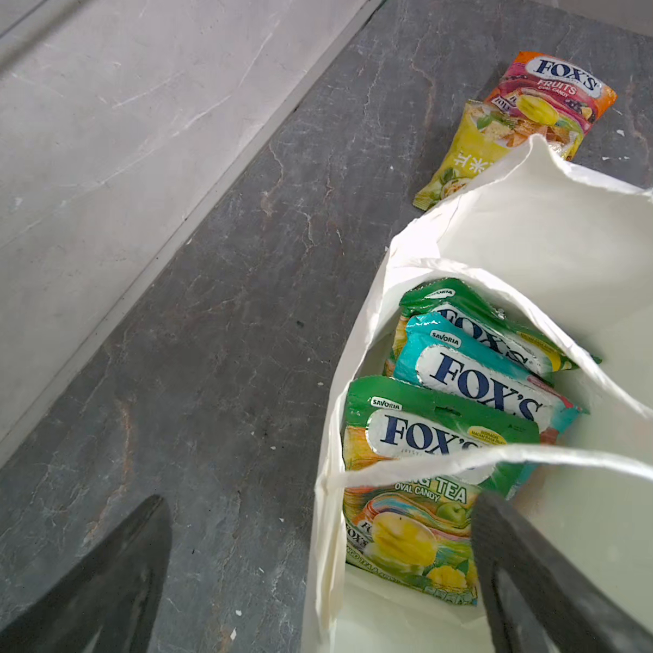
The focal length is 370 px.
To centre the teal packet seen at (x=442, y=361) by trimming the frame, which side should I trim, right or left? Answer in JSON.
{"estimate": "left"}

If the gripper's lateral error is its position minus the teal packet seen at (x=442, y=361)'s, with leftward positive in the camera view, is that error negative or positive? Answer in JSON.
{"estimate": "positive"}

